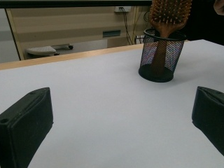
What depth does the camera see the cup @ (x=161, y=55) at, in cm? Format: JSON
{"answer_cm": 31.4}
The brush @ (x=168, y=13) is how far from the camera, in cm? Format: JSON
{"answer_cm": 32.8}
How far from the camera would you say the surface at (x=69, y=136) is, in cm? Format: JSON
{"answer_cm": 20.8}
